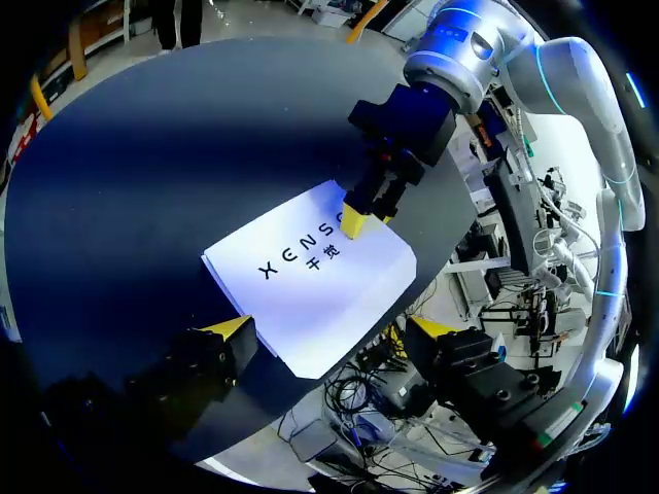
<question>How much distance lies between the point at column 154, row 313 and the point at column 197, row 263, point to point? Report lengths in inches.</question>
<answer>3.5 inches</answer>
<question>How much distance lies between the point at column 350, row 177 and the point at column 254, row 119, point to point? Report lengths in inches.</question>
<answer>7.4 inches</answer>
<question>How much distance lies between the point at column 458, row 310 and the point at column 308, row 316, point to point? Report lengths in inches.</question>
<answer>77.9 inches</answer>
<question>Between the point at column 254, row 119 and the point at column 350, row 177, which is further from where the shot was taken?</question>
<answer>The point at column 350, row 177</answer>
<question>The point at column 458, row 310 vs the point at column 308, row 316, which is nearer the lens?</question>
<answer>The point at column 308, row 316</answer>
